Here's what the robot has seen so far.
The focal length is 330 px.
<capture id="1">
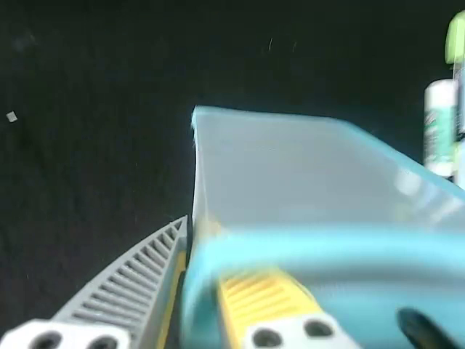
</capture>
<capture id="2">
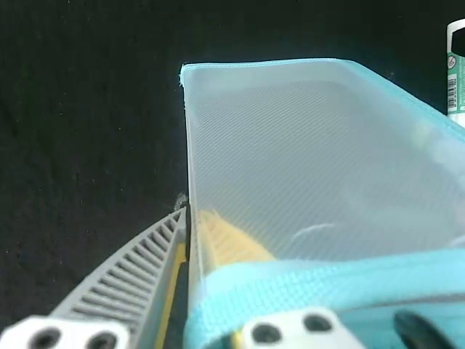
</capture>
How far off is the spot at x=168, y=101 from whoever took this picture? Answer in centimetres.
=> 25.2
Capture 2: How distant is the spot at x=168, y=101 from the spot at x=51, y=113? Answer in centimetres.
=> 8.9
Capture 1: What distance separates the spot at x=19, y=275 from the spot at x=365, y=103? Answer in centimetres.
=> 32.5
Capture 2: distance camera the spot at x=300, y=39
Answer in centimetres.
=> 24.7
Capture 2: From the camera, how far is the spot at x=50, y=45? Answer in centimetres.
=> 24.6
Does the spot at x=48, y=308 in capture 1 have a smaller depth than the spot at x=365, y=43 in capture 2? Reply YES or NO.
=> NO
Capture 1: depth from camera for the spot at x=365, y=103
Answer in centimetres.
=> 27.4
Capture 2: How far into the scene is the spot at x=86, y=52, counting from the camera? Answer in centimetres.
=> 24.7
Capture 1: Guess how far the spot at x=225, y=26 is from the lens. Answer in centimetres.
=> 26.6
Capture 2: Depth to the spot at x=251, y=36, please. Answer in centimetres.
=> 24.6
